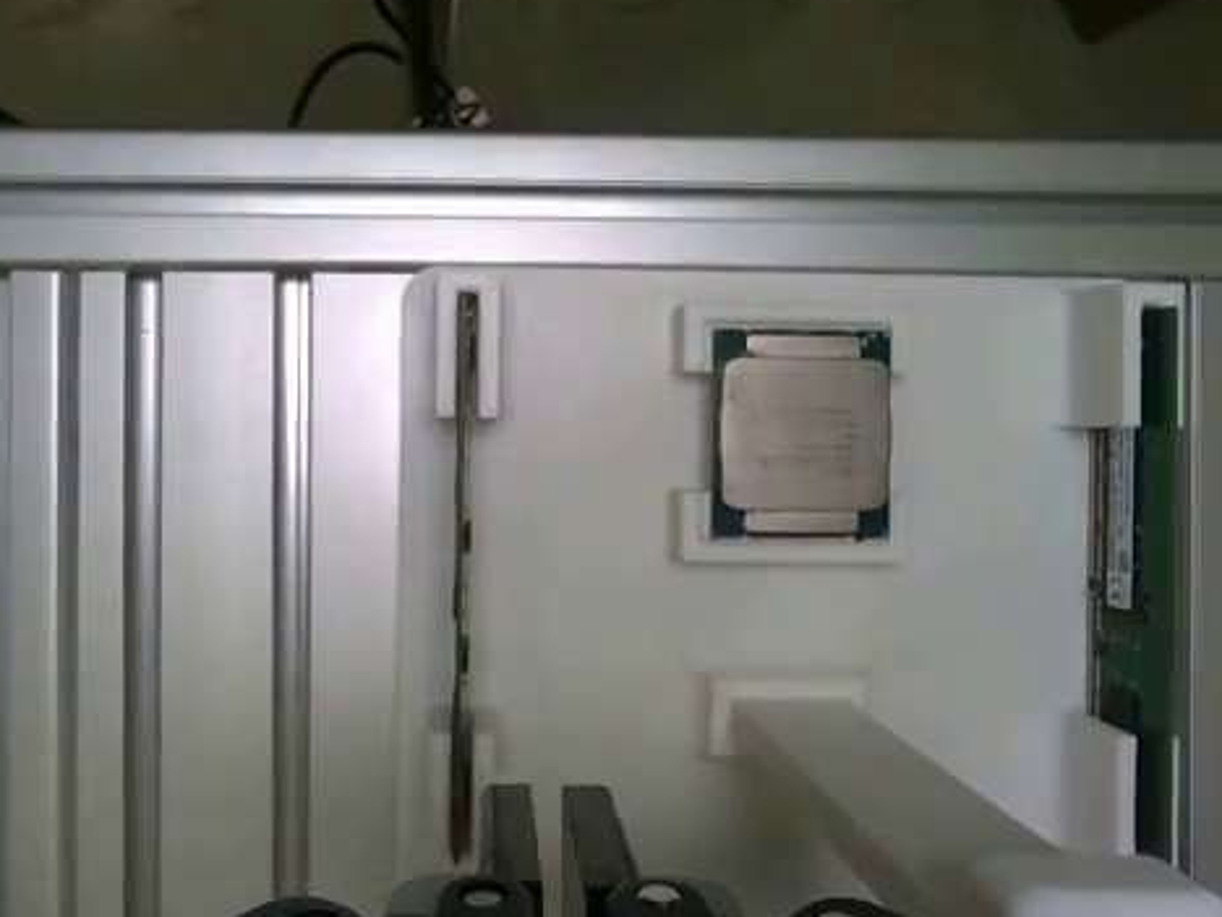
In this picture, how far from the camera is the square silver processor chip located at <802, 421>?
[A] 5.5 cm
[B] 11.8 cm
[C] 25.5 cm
C
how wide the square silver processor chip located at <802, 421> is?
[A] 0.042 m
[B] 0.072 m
A
